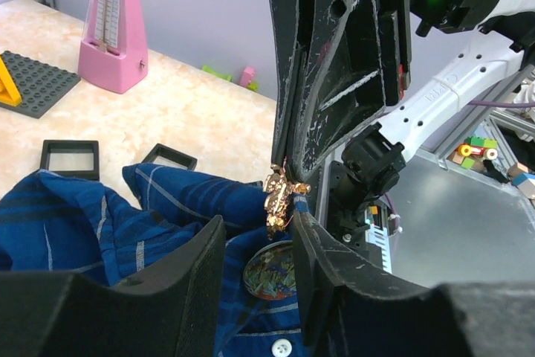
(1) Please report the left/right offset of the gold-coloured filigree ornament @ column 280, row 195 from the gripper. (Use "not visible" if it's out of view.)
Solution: 8 millimetres right
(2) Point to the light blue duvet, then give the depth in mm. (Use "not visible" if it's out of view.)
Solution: not visible
